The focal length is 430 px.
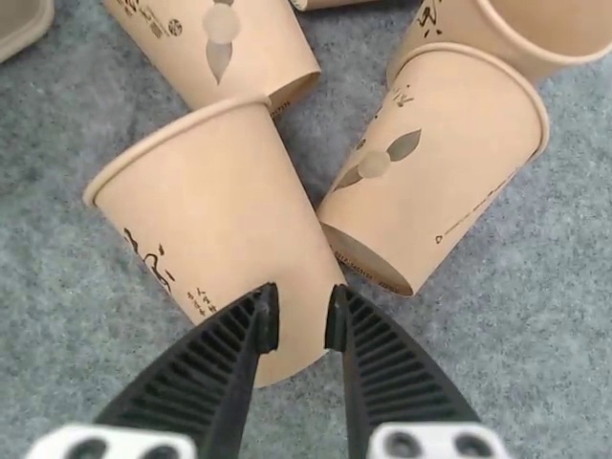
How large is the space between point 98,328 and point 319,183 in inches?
4.54

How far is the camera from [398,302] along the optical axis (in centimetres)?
21.1

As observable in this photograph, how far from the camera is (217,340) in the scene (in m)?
0.10

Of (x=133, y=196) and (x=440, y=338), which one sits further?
(x=440, y=338)

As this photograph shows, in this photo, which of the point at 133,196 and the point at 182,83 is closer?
the point at 133,196

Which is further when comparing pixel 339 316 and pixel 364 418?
pixel 339 316

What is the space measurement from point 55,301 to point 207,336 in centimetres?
10.3

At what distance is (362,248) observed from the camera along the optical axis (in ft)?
0.52

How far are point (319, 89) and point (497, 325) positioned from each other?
15.2 centimetres

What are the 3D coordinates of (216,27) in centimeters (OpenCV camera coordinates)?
(-3.5, -7.1, 15.2)

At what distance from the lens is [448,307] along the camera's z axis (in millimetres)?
218

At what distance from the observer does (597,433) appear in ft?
0.74

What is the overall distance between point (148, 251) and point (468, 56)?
13.6cm

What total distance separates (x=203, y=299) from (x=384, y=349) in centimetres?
6.4

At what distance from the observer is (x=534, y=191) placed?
24.5 cm

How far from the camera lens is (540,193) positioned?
246 mm

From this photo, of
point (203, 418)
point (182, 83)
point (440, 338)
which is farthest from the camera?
point (440, 338)

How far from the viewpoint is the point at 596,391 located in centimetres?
23.2

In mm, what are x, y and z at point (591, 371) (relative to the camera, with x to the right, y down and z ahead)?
(149, 76, 233)

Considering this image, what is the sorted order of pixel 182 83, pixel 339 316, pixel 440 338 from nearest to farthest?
1. pixel 339 316
2. pixel 182 83
3. pixel 440 338

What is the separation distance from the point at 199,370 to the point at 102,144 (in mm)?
134

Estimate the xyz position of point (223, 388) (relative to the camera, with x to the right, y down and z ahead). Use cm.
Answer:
(-1.9, 3.3, 8.9)

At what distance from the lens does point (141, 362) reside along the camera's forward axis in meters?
0.18
